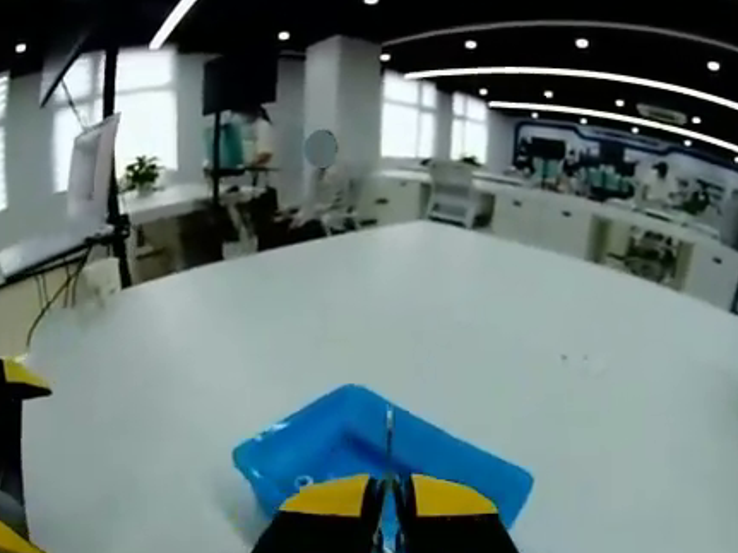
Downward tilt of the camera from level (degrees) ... 20
